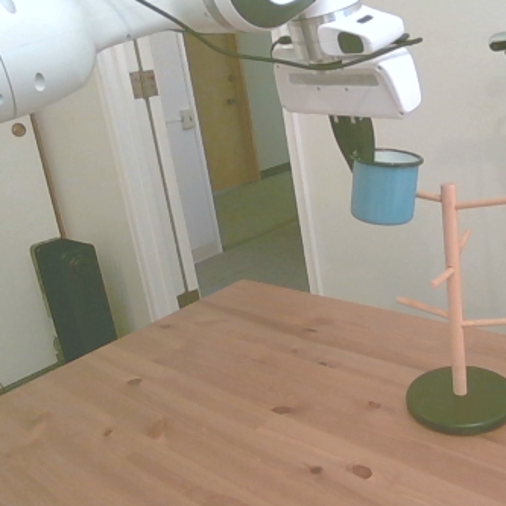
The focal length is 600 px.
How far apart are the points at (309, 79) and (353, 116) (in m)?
0.071
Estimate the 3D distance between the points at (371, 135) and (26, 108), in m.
0.400
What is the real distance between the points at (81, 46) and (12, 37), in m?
0.053
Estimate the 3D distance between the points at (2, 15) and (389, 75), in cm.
36.2
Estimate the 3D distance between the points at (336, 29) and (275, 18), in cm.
7.9
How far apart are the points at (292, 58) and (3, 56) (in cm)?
36.0
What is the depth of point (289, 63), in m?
0.733
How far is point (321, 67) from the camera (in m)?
0.684
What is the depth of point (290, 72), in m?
0.744
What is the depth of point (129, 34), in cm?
60.5
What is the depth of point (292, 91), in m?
0.757
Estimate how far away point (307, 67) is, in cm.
71.7
